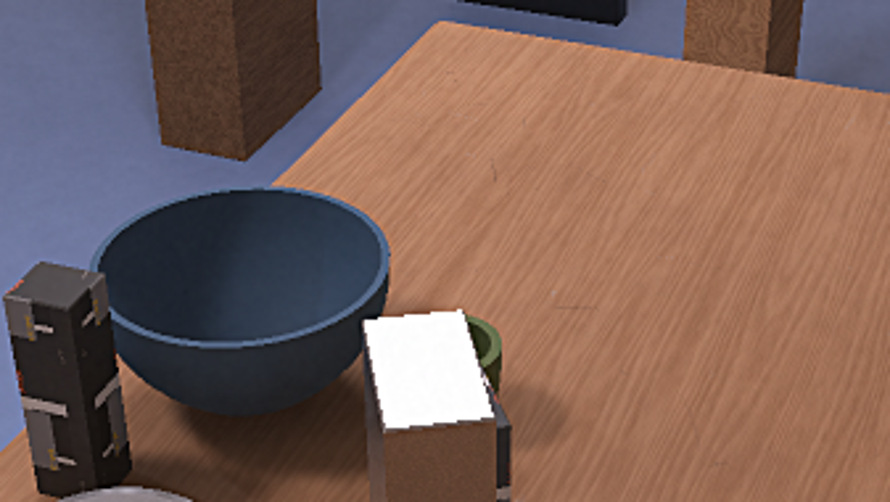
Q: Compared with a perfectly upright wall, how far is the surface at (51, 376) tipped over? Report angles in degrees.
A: 0 degrees
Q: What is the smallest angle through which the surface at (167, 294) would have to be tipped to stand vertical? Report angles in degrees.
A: 35 degrees
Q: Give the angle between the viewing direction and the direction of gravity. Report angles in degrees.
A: 58 degrees
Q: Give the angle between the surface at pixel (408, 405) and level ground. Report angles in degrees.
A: 0 degrees
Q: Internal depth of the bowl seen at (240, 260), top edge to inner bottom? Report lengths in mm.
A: 62 millimeters
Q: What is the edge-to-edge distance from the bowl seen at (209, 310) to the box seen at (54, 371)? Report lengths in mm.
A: 10 millimeters
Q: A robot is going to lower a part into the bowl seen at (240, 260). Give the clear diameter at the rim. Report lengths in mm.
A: 121 millimeters
